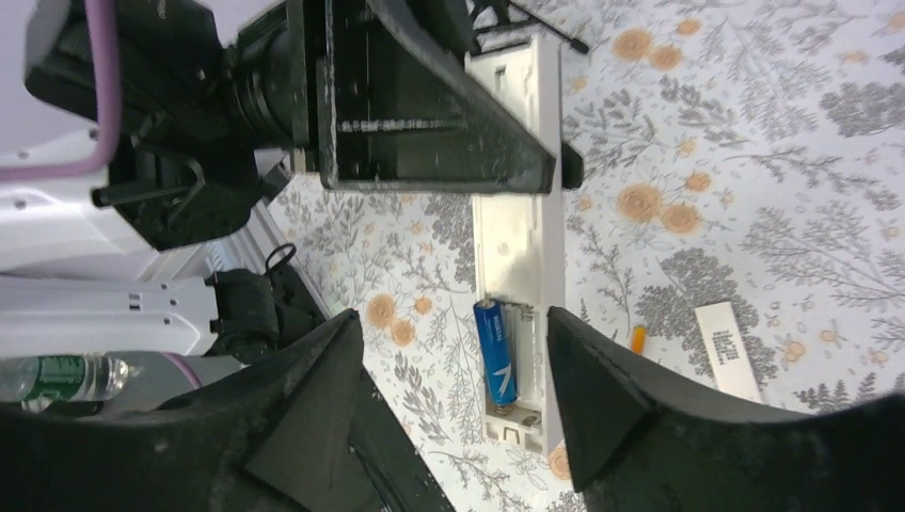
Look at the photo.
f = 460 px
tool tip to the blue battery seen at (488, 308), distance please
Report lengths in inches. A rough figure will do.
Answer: 1
